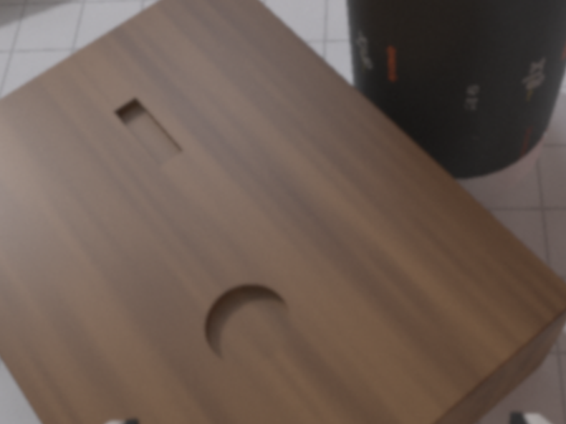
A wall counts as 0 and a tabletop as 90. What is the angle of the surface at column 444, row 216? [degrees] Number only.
90

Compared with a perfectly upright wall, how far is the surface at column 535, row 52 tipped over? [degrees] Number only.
0

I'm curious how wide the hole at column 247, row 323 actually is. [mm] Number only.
19

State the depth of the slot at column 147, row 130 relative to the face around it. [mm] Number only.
3

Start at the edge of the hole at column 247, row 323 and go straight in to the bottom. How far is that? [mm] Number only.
4

